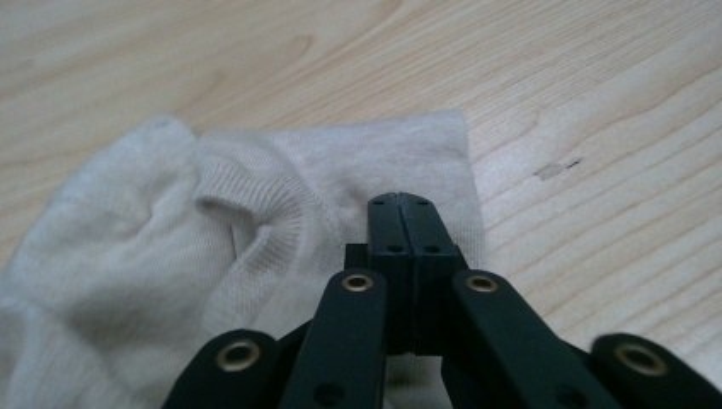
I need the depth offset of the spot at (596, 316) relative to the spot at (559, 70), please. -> roughly -4.7 centimetres
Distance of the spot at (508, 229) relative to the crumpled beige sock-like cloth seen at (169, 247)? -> roughly 10.0 centimetres
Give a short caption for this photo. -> Black gripper over a crumpled pale garment
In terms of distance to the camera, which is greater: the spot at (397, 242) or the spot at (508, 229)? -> the spot at (508, 229)
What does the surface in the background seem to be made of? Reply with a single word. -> Wood
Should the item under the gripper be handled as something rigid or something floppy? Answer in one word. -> Floppy
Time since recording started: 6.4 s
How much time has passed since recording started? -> 6.4 seconds have passed since recording started.
